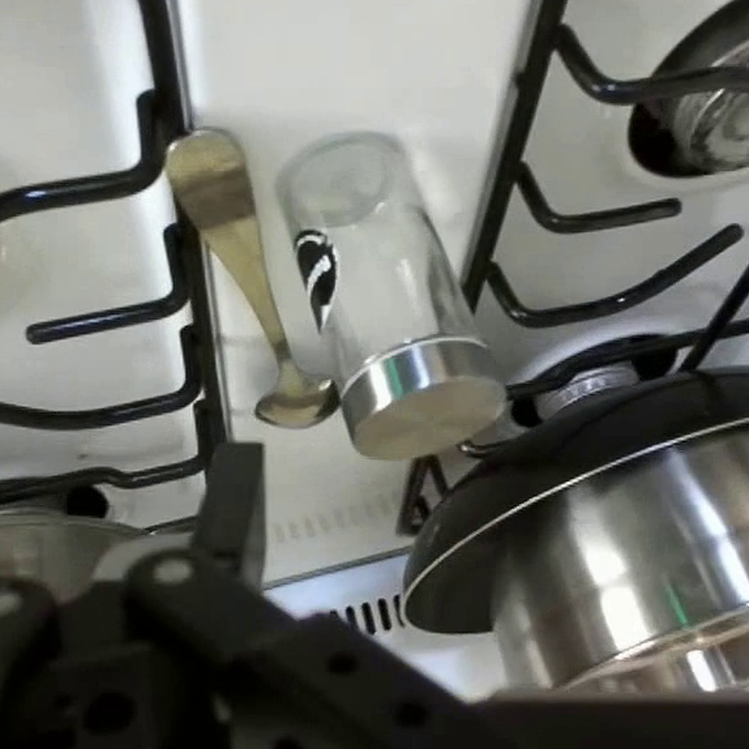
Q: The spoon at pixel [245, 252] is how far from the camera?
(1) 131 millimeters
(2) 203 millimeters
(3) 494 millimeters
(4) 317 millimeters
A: (4)
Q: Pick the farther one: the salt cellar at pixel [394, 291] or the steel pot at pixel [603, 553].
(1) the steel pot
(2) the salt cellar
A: (1)
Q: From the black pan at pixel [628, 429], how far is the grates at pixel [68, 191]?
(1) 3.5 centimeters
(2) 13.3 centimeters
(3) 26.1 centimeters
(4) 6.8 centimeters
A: (3)
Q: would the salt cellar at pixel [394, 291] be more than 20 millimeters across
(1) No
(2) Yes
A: (2)
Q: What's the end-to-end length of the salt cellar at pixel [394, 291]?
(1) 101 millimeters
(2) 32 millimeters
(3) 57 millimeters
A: (1)
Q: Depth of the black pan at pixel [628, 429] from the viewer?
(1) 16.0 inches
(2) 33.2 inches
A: (1)
